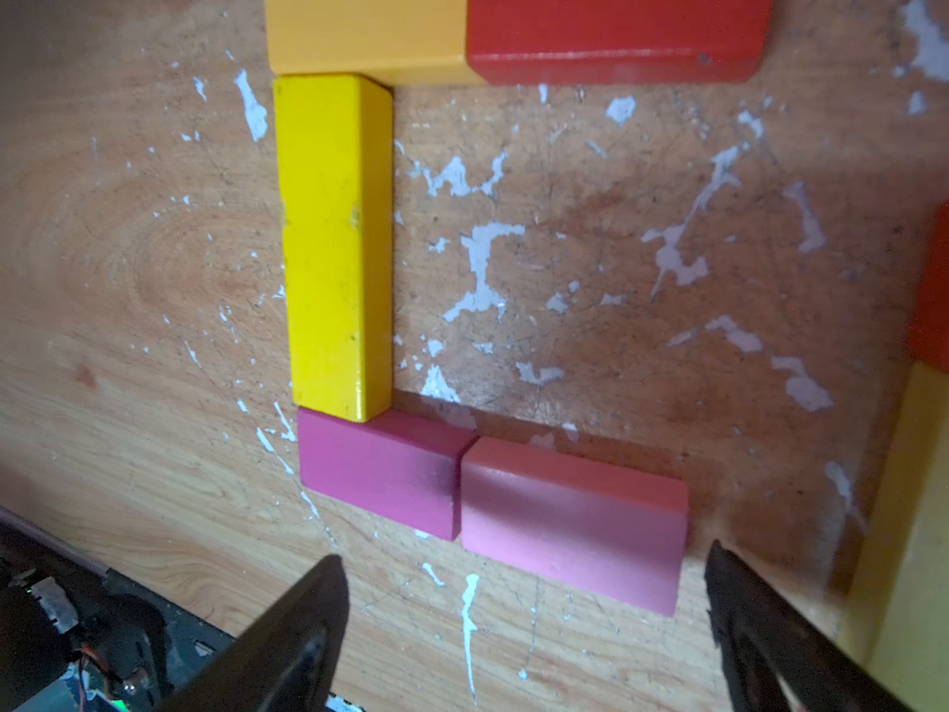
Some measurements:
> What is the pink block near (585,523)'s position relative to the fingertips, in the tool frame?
1.4 cm to the right, 0.3 cm up, 1.2 cm forward
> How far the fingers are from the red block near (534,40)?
~11.2 cm
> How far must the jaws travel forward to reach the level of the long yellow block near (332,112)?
~5.8 cm
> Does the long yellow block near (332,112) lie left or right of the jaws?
Left
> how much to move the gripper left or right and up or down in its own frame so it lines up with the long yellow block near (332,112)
5.3 cm to the left, 9.3 cm up
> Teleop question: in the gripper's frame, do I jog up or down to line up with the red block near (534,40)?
Up
